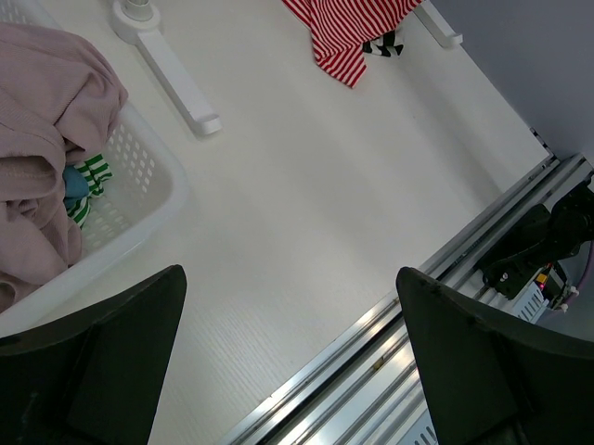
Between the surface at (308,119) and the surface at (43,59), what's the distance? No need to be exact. Straight line: 31 centimetres.
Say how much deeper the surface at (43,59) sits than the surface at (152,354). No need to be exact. I'd say 17 centimetres.
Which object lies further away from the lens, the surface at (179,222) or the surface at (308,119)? the surface at (308,119)
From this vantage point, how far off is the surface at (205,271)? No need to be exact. Roughly 39 centimetres from the viewpoint.
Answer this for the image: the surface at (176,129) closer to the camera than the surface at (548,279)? Yes
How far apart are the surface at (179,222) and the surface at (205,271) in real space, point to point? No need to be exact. It comes to 6 centimetres.
